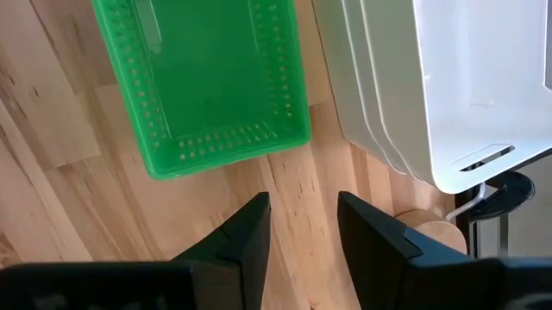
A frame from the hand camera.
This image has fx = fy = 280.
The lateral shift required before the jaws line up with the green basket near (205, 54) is 0.073m to the left.
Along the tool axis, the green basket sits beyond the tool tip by 0.151m.
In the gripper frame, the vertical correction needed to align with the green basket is 0.053m up.
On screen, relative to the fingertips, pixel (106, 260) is lower.
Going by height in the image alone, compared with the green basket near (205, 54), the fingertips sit lower.
